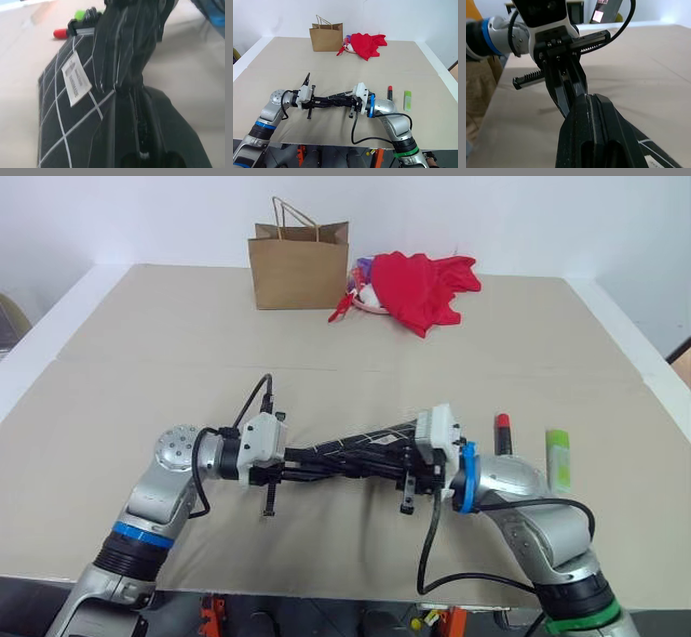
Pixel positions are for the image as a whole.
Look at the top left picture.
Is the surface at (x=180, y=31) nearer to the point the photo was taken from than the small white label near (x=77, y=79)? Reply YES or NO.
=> NO
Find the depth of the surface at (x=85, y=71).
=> 16 cm
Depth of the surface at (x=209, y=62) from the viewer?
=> 23 cm
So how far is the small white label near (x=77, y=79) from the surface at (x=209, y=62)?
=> 17 cm
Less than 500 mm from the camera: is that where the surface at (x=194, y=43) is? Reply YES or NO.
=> YES
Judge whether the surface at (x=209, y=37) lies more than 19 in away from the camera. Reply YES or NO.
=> NO
